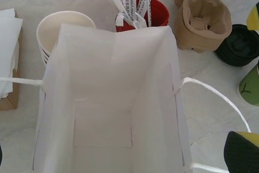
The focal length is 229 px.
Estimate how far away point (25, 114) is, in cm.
44.1
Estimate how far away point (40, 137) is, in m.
0.182
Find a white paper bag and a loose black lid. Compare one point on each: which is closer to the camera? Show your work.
White paper bag: pixel (114, 109), depth ≈ 46.0 cm
Loose black lid: pixel (239, 45), depth ≈ 52.3 cm
Depths: 46.0 < 52.3
Closer: white paper bag
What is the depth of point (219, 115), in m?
0.473
